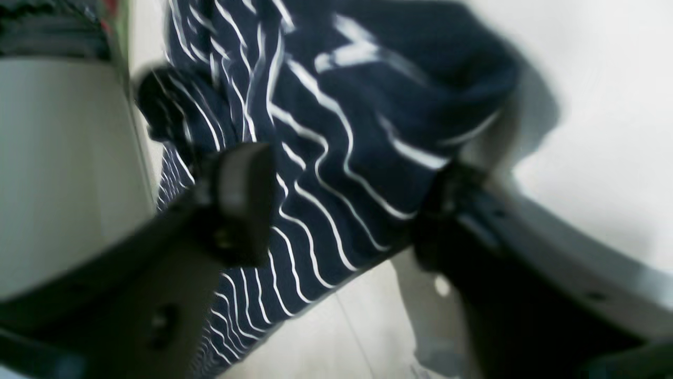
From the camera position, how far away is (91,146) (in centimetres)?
69.0

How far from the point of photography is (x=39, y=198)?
61.2 cm

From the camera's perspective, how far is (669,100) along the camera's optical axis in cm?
7.0

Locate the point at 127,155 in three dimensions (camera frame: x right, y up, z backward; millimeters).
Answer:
(-531, 87, -727)

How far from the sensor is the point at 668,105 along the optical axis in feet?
0.23

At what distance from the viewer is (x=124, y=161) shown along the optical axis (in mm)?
720

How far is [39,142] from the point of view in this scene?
63.6 cm

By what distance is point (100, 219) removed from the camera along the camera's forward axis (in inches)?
26.02

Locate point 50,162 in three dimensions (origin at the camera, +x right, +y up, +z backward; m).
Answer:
(-0.643, 0.060, -0.638)

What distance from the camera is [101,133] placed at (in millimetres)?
708

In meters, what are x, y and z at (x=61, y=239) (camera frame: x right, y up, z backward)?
(-0.593, -0.107, -0.612)

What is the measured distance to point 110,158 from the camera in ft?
2.31
